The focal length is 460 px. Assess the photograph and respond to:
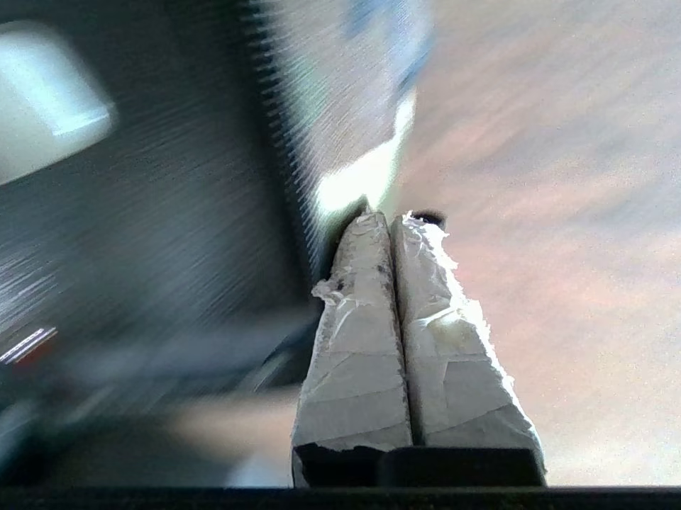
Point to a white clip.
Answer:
(361,187)

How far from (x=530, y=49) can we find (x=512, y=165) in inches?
2.60

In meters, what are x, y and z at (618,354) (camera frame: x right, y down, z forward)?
(0.228, 0.082, 0.369)

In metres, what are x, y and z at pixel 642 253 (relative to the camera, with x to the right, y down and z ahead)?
(0.198, -0.001, 0.295)

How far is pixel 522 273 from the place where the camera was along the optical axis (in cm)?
32.4

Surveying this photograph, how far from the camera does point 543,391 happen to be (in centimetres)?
42.3

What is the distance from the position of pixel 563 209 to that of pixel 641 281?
0.089 m

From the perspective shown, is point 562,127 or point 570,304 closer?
point 562,127

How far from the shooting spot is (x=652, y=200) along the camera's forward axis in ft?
0.874

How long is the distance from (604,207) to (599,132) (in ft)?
0.173

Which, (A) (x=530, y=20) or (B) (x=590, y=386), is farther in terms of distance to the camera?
(B) (x=590, y=386)

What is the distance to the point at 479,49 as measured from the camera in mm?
226

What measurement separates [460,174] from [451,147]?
20 millimetres

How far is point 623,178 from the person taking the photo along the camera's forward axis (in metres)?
0.259

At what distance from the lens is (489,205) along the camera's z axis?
288 millimetres

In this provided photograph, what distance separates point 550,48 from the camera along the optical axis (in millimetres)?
220

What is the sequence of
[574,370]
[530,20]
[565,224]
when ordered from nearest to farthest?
[530,20] < [565,224] < [574,370]

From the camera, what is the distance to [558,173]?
265 mm
